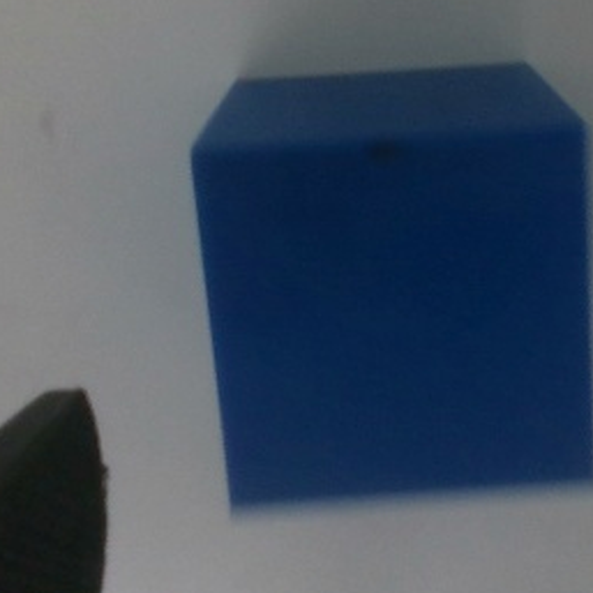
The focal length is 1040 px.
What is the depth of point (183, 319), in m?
0.19
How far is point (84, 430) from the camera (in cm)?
11.3
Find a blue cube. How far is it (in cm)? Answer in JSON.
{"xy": [400, 280], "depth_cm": 13.4}
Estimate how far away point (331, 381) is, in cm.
13.7
